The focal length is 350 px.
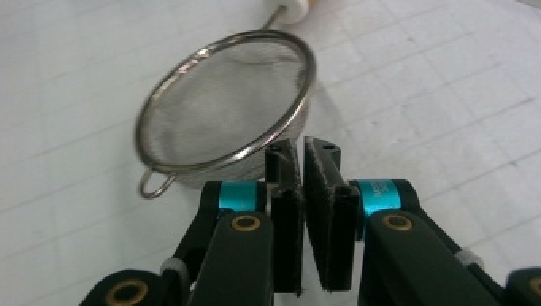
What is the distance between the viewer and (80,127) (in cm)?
14.9

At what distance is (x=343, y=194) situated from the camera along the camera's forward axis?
0.244ft

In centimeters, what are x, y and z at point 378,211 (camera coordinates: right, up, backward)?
(2.2, -1.2, -7.0)

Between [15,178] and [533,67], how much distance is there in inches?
8.64

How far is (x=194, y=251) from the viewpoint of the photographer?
0.230 ft

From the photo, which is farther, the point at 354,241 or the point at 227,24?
the point at 227,24

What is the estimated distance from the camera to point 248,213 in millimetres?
72

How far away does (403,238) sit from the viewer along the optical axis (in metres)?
0.063

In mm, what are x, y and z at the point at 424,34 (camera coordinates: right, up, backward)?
(69, 53, -156)

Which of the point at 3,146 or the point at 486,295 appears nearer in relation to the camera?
the point at 486,295

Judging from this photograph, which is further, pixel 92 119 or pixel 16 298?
pixel 92 119

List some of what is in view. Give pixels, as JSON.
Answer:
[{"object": "small mesh strainer", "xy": [226, 100]}]

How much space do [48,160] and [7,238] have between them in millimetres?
33

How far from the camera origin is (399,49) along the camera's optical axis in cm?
15.3

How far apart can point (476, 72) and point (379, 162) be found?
0.060 meters

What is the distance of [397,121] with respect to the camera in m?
0.137

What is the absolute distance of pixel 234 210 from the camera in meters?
0.079

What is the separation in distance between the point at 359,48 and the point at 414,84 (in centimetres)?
2.9
